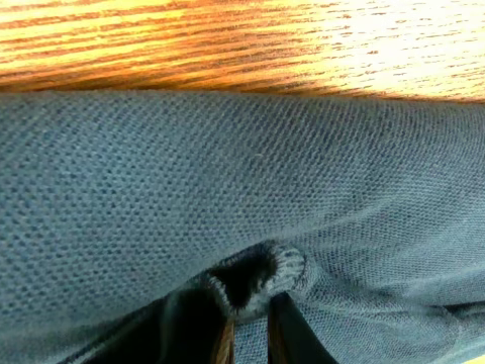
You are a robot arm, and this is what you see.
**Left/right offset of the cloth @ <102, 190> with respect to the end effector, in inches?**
1.1 in to the left

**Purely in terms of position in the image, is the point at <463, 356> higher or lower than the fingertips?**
lower

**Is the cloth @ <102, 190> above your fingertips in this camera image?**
yes

